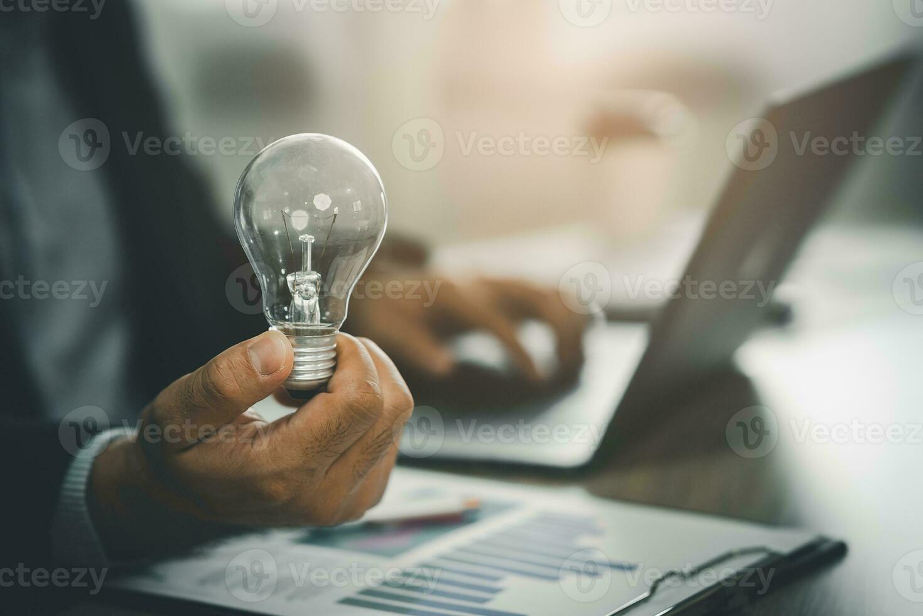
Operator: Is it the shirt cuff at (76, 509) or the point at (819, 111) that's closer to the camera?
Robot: The shirt cuff at (76, 509), I think.
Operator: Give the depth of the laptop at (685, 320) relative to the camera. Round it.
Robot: Looks like 27 inches.
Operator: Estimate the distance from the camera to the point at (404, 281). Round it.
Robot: It's 32 inches away.
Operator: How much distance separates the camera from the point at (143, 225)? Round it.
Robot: About 33 inches from the camera.
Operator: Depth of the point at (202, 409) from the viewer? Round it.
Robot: I'd estimate 17 inches.
